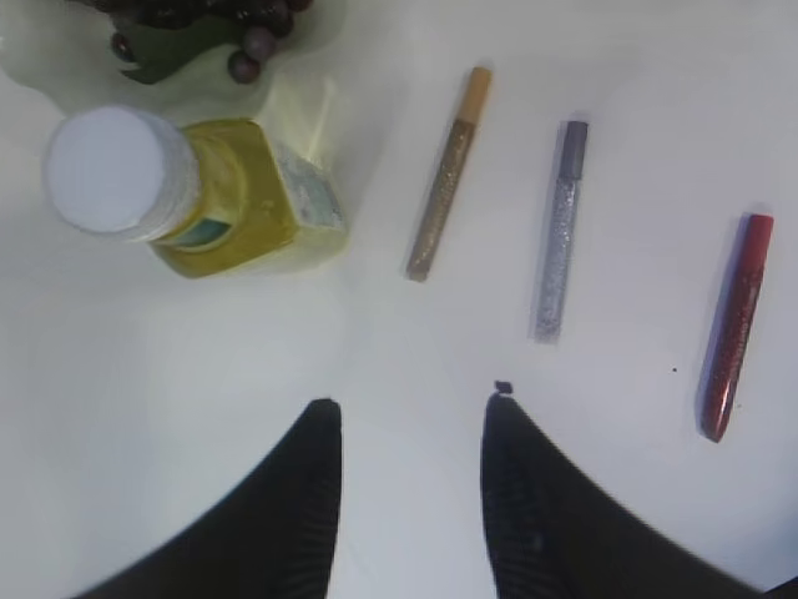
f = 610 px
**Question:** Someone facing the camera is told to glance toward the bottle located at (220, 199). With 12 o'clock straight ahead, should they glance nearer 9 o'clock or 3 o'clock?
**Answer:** 3 o'clock

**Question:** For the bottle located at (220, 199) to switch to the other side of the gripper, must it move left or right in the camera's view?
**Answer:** right

